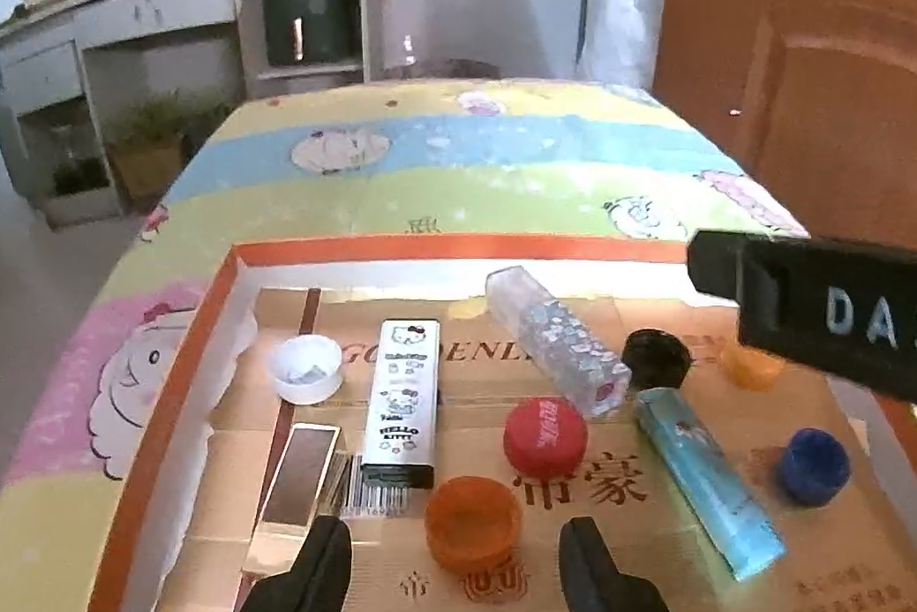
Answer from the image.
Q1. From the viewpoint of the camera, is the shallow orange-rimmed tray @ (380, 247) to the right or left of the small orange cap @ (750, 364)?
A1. left

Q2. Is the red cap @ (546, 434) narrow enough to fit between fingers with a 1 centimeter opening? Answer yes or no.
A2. no

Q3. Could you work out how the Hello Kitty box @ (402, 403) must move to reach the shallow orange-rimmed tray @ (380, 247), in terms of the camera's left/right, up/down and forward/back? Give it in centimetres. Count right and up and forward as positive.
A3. -1.6, 7.1, 4.9

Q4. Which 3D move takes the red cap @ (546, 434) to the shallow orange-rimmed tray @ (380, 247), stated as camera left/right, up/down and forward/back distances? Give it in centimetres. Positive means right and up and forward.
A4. -6.7, 8.2, 6.0

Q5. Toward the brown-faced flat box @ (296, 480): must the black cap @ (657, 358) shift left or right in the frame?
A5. left

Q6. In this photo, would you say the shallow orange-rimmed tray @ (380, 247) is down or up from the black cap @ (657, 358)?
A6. up

